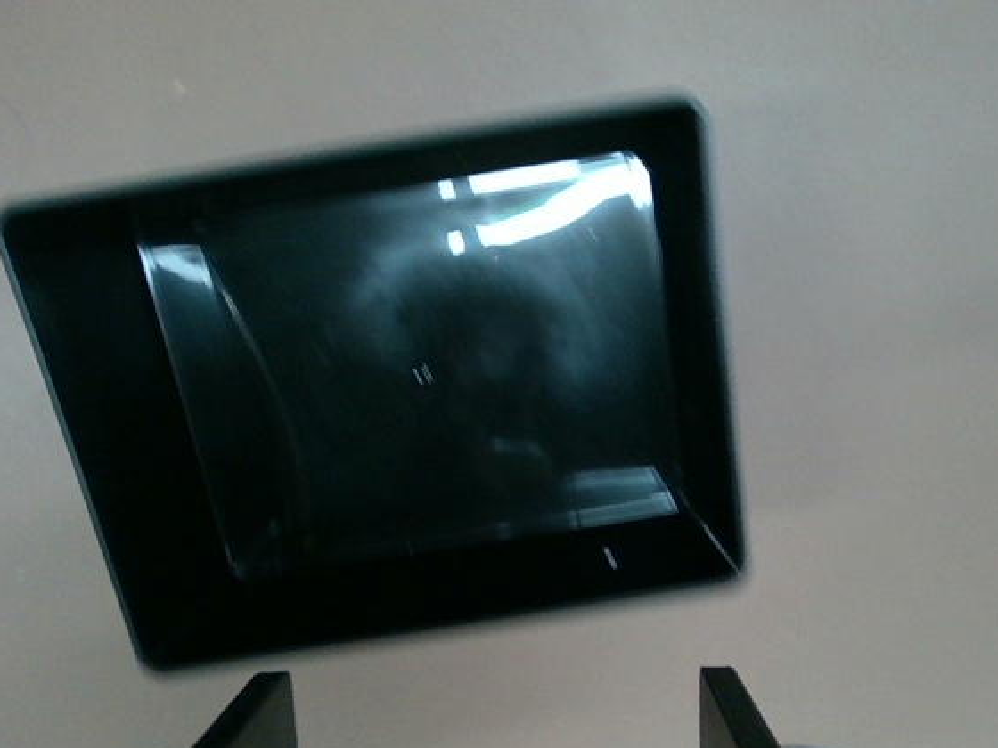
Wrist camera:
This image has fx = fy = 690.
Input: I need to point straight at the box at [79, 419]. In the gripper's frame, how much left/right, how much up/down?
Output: 225 mm left, 43 mm up
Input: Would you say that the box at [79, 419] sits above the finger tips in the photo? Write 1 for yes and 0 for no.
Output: 1
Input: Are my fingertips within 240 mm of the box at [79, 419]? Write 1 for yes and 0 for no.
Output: 0
